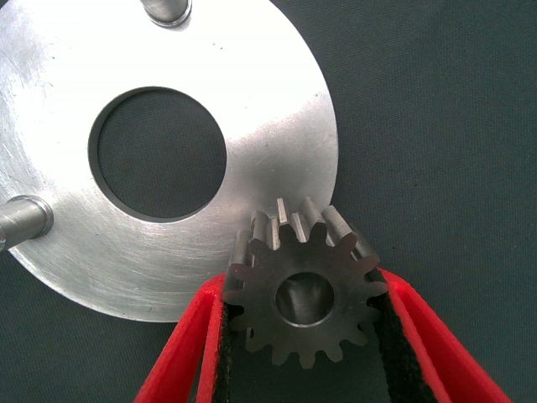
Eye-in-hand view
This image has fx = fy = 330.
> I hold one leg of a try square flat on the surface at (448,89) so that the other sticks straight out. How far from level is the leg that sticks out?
90 deg.
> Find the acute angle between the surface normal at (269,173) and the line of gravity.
2 deg.
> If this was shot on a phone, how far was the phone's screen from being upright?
76 deg.
